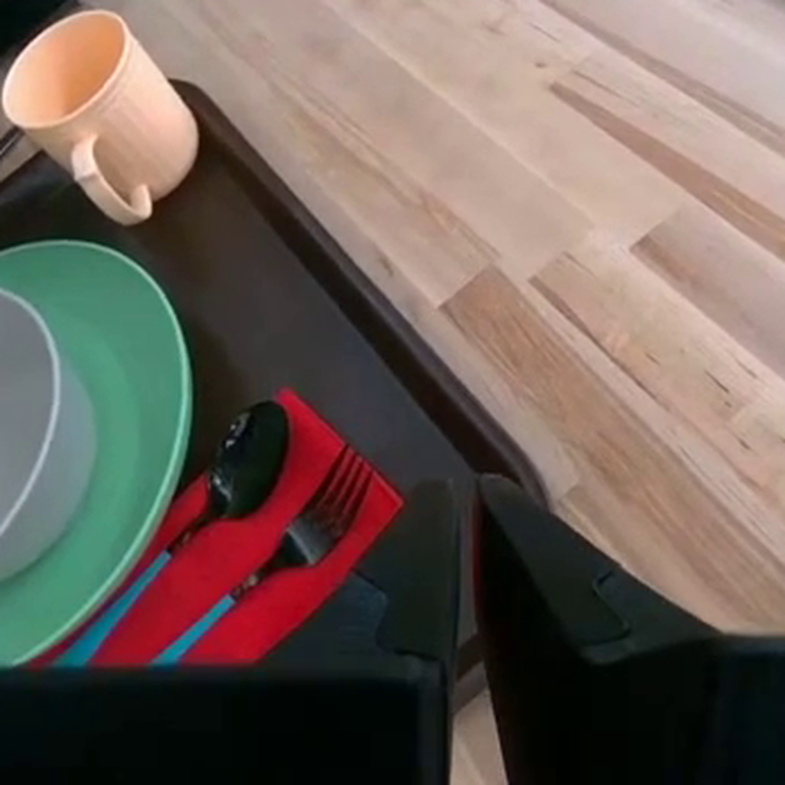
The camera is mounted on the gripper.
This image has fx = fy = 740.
Prompt: The peach-coloured cup width? (Unit: millimetres)
Response: Around 78 mm.

Prompt: The spoon located at (x=252, y=449) is how far from the peach-coloured cup located at (x=91, y=136)? (Unit: millimetres)
Response: Around 203 mm.

Prompt: Is the peach-coloured cup farther from the camera than the spoon located at (x=252, y=449), or is it the other way around?
Response: The peach-coloured cup.

